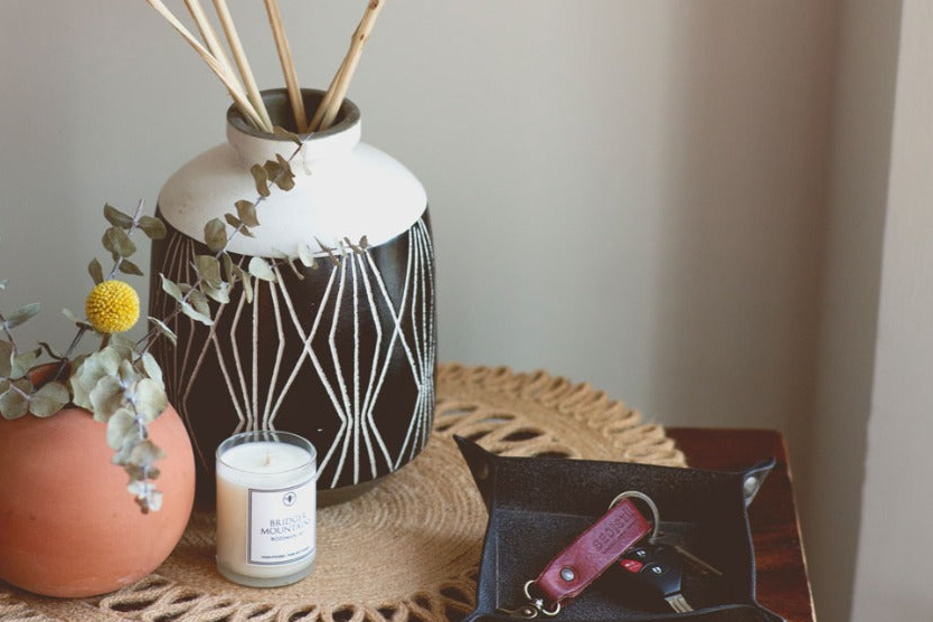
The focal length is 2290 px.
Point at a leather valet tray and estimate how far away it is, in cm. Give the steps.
Location: (618, 595)
Endpoints: (483, 544), (755, 571)
Size in pixels = sqrt((755 - 483)**2 + (571 - 544)**2) = 273 px
Physical size ~ 14.3 cm
Depth = focal length * physical size / size in pixels = 2290 * 14.3 / 273 = 120.0 cm
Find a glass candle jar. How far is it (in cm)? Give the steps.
Location: (265, 508)
Endpoints: (265, 431), (265, 586)
Size in pixels = 586 - 431 = 155 px
Physical size ~ 8.0 cm
Depth = focal length * physical size / size in pixels = 2290 * 8.0 / 155 = 118.2 cm
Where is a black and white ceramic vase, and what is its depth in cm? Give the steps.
Location: (316, 313)
Endpoints: (272, 92), (340, 495)
Size in pixels = sqrt((340 - 272)**2 + (495 - 92)**2) = 409 px
Physical size ~ 21.5 cm
Depth = focal length * physical size / size in pixels = 2290 * 21.5 / 409 = 120.4 cm
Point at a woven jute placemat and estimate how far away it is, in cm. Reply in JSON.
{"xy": [346, 591], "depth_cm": 119.0}
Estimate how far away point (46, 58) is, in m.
1.418
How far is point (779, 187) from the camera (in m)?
1.451
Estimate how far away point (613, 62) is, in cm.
142.6
